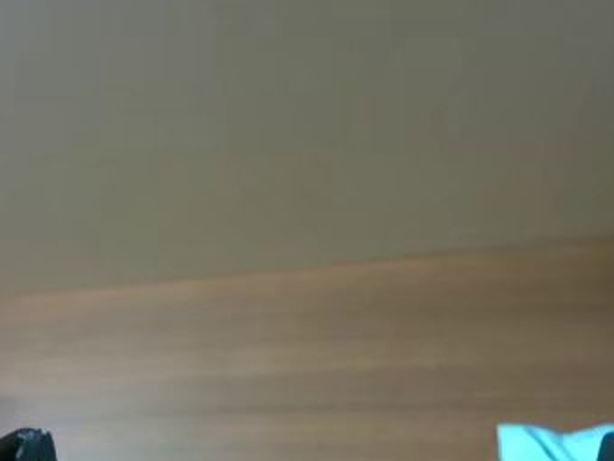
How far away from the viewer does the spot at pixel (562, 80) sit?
21.5 inches.

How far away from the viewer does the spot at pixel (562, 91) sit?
21.8 inches.

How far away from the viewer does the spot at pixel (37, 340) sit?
29.7 inches.

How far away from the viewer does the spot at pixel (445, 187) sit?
25.1 inches.

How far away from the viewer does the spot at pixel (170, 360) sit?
25.8 inches.

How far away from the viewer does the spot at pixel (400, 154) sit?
24.5 inches.

